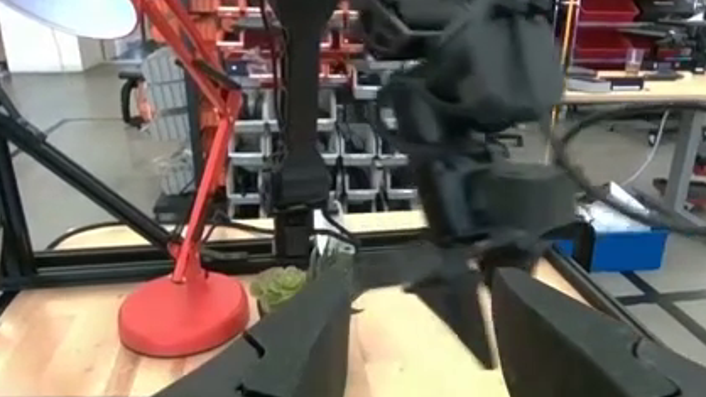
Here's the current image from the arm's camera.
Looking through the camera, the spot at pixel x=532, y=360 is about 9 centimetres away.
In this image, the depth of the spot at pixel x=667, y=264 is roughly 252 centimetres.
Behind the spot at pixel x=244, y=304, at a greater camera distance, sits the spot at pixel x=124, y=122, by 382 centimetres.
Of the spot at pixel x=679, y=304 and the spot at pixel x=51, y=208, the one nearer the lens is the spot at pixel x=679, y=304.
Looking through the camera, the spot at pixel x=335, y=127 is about 241 centimetres away.
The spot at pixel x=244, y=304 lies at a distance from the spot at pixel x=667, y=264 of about 247 centimetres.
